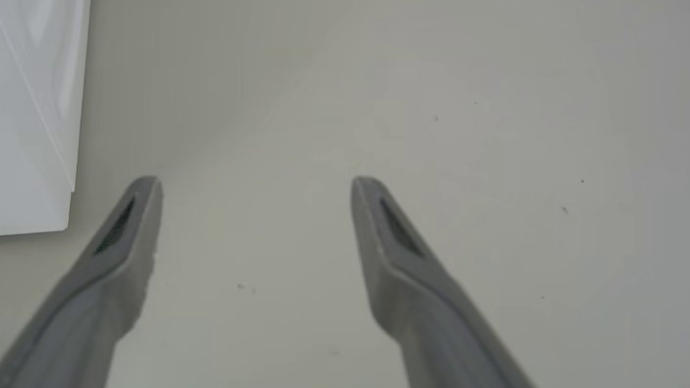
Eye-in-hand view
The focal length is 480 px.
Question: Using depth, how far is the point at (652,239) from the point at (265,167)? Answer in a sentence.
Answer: As the crow flies, the point at (652,239) to the point at (265,167) is 45.1 cm.

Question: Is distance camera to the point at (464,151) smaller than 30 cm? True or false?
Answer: false

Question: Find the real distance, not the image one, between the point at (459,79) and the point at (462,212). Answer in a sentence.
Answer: The distance of the point at (459,79) from the point at (462,212) is about 21.1 cm.

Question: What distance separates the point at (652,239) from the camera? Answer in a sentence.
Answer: The camera's distance to the point at (652,239) comes out to 61.8 cm.

